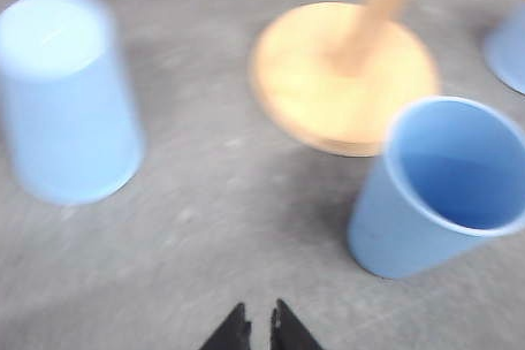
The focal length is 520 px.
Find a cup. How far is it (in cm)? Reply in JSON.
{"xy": [456, 182], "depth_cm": 33.1}
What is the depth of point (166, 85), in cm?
40.8
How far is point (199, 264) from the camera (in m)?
0.342
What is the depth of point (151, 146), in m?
0.381
